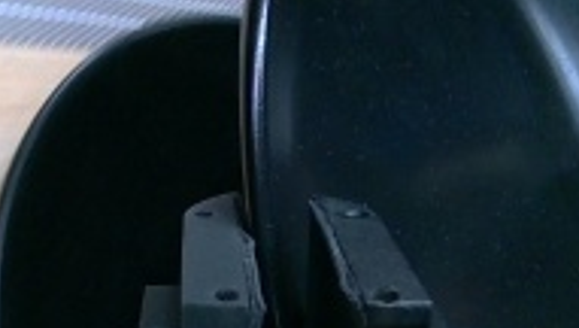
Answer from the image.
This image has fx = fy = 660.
(1) Which one is less deep in the scene, the spot at pixel [380, 293] or the spot at pixel [116, 293]?
Solution: spot at pixel [380, 293]
(2) Depth reading at the spot at pixel [34, 138] in centimetres? Just the number.
Solution: 14.3
(3) How far is the spot at pixel [222, 250] located from the spot at pixel [34, 138] in centimetres? Just the number.
Solution: 7.3
(4) How far into the scene is the spot at pixel [4, 214], counting from the camera in centimetres? Just the number.
Solution: 13.0
(5) At what distance from the camera does the spot at pixel [222, 250] appear in centimetres? Just the number.
Solution: 9.0
(6) Given the spot at pixel [71, 299] and the spot at pixel [404, 132], return the one closer to the camera.
Solution: spot at pixel [71, 299]
(7) How far off is the spot at pixel [116, 293] from the spot at pixel [71, 299] in centimetres? Just the number.
Solution: 1.5
